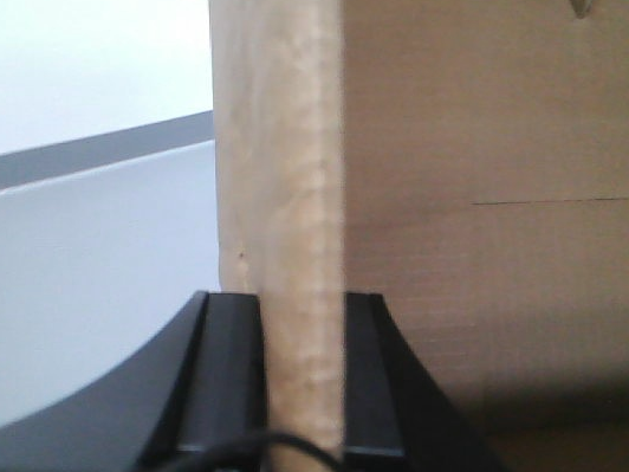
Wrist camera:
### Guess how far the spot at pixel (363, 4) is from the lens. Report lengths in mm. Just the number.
318

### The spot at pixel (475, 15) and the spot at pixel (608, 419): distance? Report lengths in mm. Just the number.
243

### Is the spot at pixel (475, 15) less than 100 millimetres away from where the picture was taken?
no

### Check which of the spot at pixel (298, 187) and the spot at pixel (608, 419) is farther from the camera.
spot at pixel (608, 419)

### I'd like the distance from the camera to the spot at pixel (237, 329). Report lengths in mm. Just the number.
95

